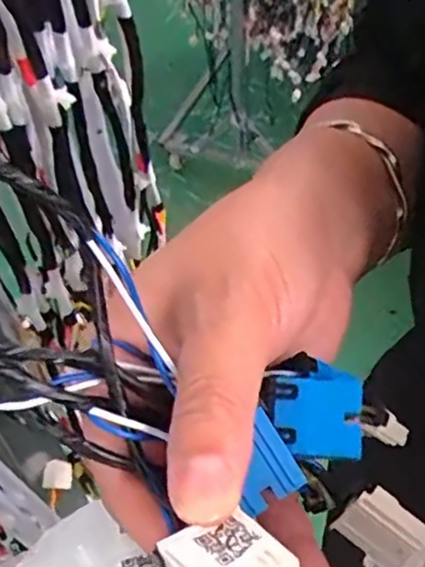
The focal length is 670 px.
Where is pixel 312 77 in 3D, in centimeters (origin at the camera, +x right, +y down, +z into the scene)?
(26.6, -53.0, 182.3)

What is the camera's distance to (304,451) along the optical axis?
0.186m

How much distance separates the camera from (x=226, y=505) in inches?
6.18

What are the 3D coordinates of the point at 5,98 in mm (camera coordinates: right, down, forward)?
(-120, -105, 416)

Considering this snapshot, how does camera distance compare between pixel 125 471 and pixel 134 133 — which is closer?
pixel 125 471

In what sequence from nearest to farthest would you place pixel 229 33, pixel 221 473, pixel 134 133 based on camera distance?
pixel 221 473 → pixel 134 133 → pixel 229 33

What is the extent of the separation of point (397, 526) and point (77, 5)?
1.242 ft

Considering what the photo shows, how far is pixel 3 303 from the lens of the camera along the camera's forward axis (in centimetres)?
59.3

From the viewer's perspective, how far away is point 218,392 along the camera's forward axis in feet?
0.550

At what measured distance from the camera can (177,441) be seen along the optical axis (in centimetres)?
16.5

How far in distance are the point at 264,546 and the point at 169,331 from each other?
0.069m

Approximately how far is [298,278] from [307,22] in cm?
167.4

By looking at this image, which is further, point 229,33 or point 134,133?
point 229,33

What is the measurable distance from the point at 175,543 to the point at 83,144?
1.238 ft

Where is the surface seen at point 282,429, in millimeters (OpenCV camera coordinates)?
(20, 42, 188)

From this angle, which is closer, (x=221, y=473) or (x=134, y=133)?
(x=221, y=473)

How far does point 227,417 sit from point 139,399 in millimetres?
35

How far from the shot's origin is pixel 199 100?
2.209 m

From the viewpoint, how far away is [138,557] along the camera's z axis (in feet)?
0.601

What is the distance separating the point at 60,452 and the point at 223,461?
1.640ft

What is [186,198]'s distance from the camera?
7.206 ft

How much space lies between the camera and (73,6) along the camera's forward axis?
1.444ft

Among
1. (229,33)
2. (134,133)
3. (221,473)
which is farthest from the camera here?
(229,33)
